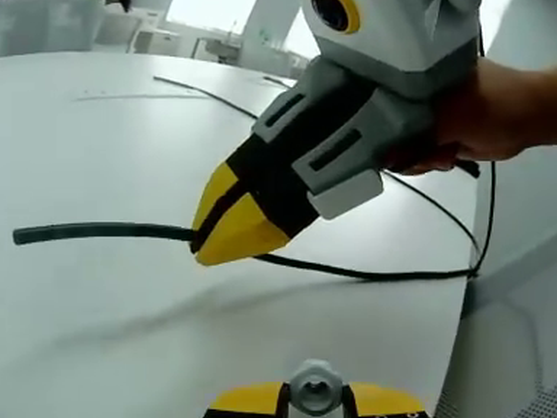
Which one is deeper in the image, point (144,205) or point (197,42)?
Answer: Point (197,42)
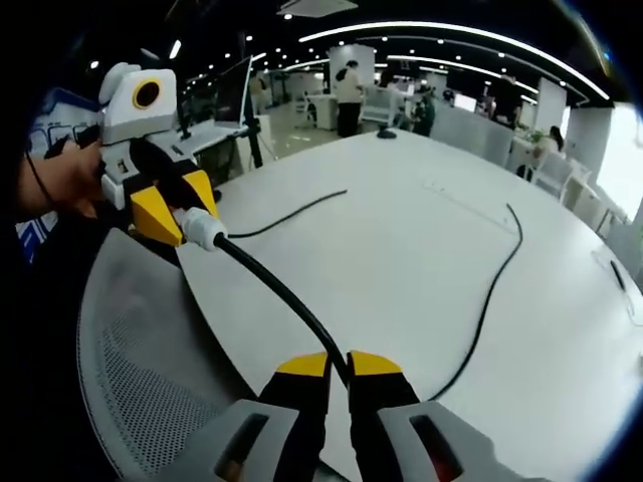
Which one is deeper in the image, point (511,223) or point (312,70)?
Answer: Point (312,70)
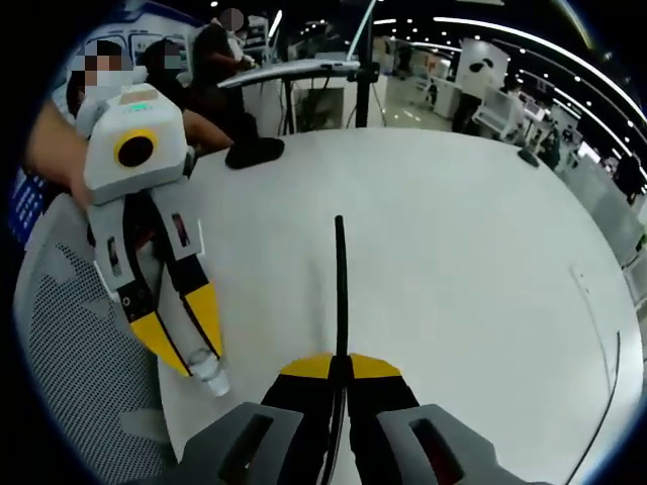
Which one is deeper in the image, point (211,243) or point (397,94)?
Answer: Point (397,94)
